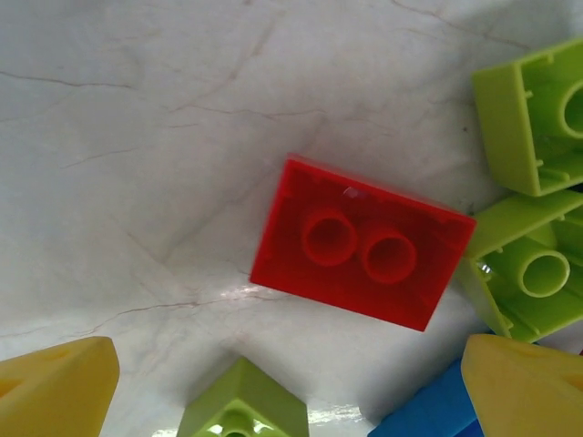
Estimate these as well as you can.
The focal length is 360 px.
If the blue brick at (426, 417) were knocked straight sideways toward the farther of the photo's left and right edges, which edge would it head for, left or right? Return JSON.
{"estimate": "left"}
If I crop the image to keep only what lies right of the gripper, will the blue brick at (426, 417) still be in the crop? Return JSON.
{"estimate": "yes"}
